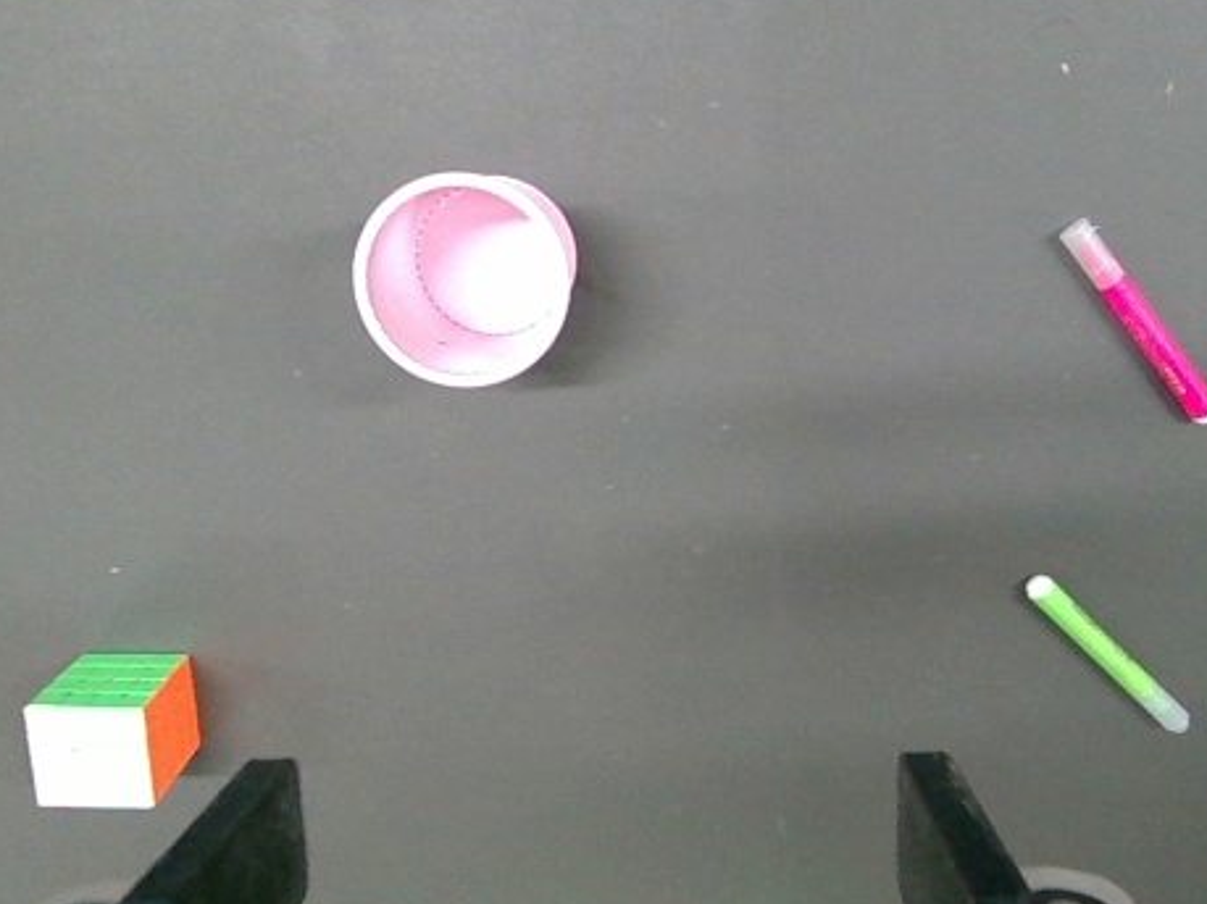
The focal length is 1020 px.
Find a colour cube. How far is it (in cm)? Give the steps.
Location: (114, 726)
Endpoints: (111, 653), (111, 805)
Apparent size = 805 - 653 = 152 px
True size ≈ 8.3 cm
Depth = focal length * true size / apparent size = 1020 * 8.3 / 152 = 55.7 cm
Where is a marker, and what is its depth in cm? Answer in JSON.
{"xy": [1042, 589], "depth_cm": 56.8}
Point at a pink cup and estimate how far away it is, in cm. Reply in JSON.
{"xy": [464, 269], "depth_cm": 51.7}
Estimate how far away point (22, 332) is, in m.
0.53
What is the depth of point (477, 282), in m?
0.52
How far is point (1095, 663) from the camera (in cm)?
59.0
